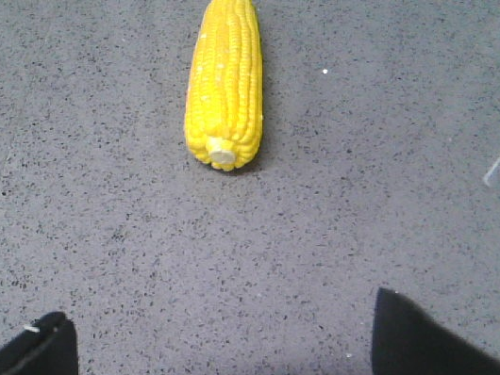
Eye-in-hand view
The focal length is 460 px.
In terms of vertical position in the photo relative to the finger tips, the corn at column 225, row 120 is further up.
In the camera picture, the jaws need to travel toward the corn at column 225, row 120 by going up.
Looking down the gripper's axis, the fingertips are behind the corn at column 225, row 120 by 18.7 cm.
